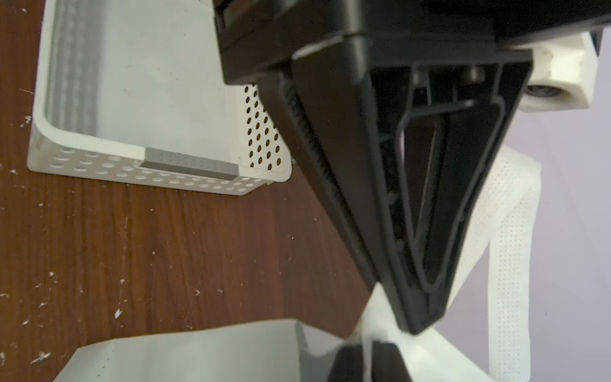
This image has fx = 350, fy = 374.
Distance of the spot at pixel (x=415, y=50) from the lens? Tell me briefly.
Roughly 6.9 centimetres from the viewpoint.
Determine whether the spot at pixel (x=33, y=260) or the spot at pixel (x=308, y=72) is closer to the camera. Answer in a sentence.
The spot at pixel (x=308, y=72) is nearer.
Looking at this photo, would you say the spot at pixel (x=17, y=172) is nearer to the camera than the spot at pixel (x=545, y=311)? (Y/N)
Y
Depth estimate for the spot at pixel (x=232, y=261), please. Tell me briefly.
Roughly 42.4 centimetres from the viewpoint.
